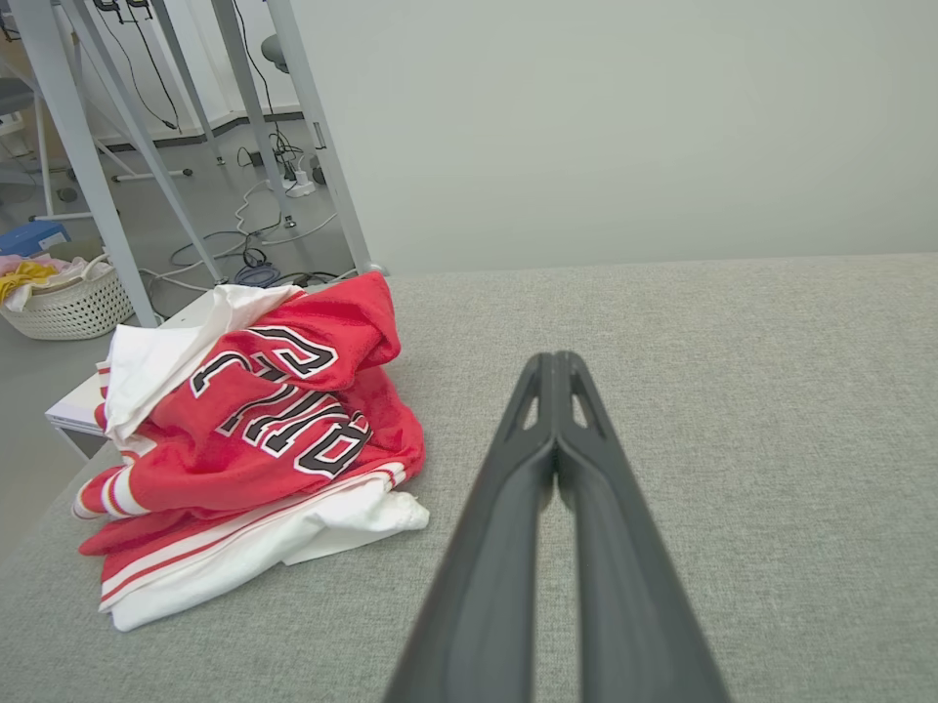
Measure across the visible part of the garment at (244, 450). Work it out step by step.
Physical size ≈ 13.1 cm
Edge pixels: (201, 326), (283, 561)
Size in the image = √((283 - 201)² + (561 - 326)²) = 249 px
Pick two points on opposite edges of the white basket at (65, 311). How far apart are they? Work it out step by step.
Physical size ≈ 11.8 cm
Edge pixels: (59, 288), (74, 339)
Size in the image = √((74 - 59)² + (339 - 288)²) = 53 px
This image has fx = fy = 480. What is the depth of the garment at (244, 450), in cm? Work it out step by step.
Distance from the camera = focal length · physical size / size in the image = 480 · 13.1 / 249 = 25.3 cm
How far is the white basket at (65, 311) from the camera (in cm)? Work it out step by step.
Distance from the camera = focal length · physical size / size in the image = 480 · 11.8 / 53 = 106.9 cm
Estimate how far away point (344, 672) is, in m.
0.199
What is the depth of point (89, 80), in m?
2.062
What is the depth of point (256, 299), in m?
0.268
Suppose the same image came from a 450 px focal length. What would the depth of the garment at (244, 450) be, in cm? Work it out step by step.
Distance from the camera = focal length · physical size / size in the image = 450 · 13.1 / 249 = 23.7 cm
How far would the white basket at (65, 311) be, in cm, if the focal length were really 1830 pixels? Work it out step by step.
Distance from the camera = focal length · physical size / size in the image = 1830 · 11.8 / 53 = 407.4 cm
